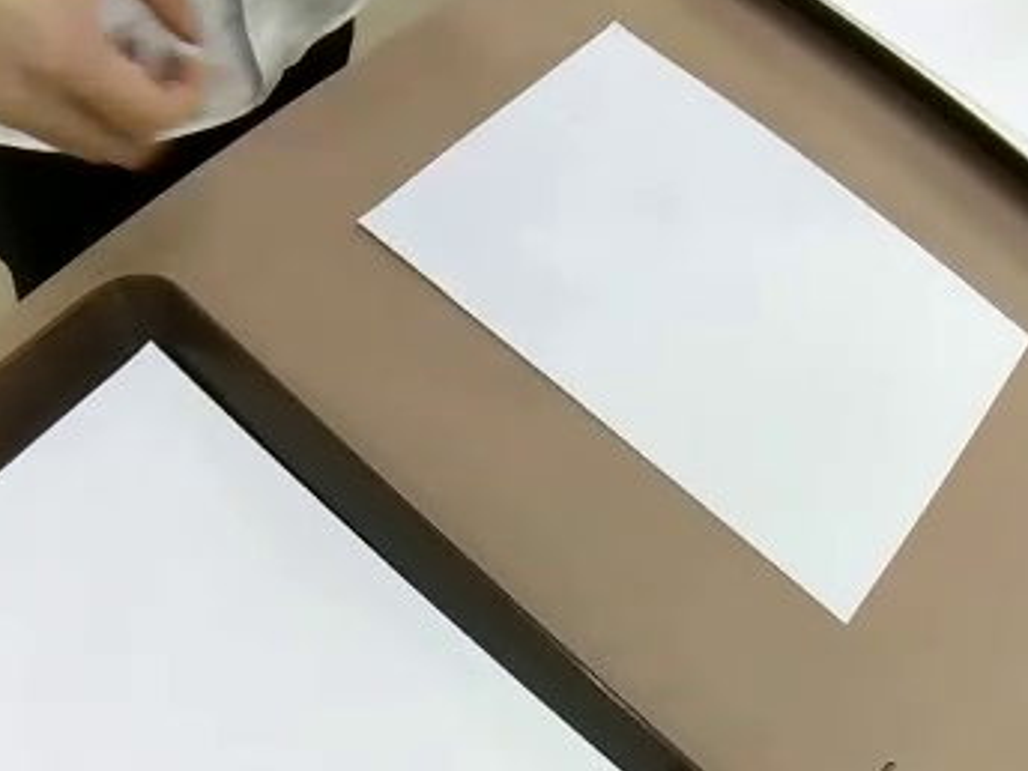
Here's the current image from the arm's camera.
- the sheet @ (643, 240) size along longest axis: 11 inches.
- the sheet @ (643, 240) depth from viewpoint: 21 inches.
